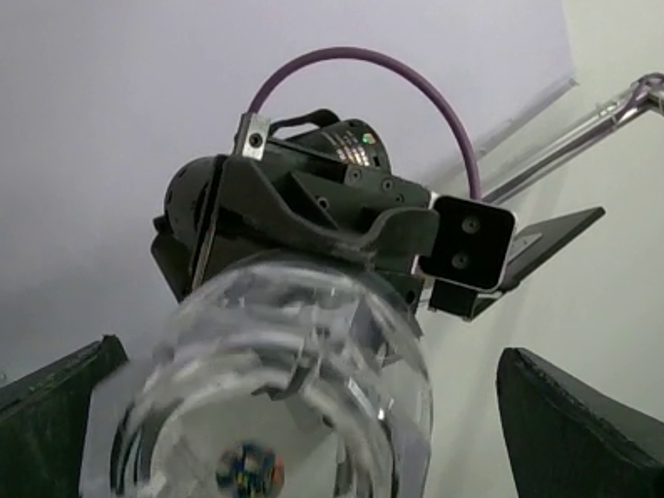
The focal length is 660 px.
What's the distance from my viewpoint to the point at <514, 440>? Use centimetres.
13.3 centimetres
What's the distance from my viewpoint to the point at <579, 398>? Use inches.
4.2 inches
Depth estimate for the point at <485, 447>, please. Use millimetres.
1389 millimetres
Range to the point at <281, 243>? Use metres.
0.208 metres
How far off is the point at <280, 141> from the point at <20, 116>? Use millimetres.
505 millimetres
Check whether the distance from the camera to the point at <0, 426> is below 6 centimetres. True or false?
False
